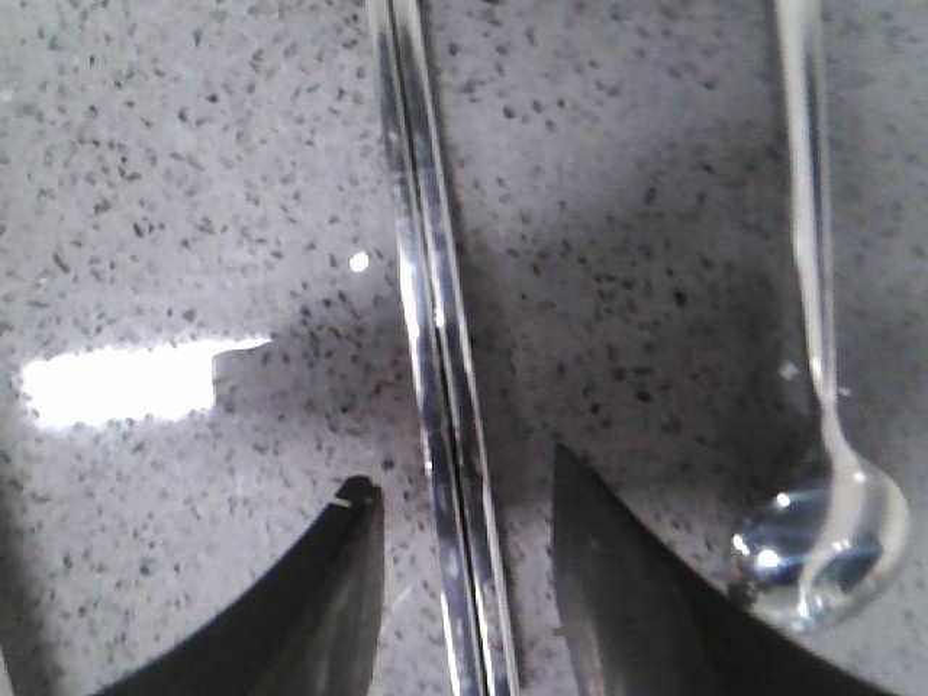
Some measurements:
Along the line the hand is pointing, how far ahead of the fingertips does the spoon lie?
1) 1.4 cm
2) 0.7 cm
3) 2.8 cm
3
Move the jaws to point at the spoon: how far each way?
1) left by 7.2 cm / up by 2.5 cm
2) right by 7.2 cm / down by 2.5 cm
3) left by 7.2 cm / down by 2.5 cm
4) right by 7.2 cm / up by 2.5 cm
2
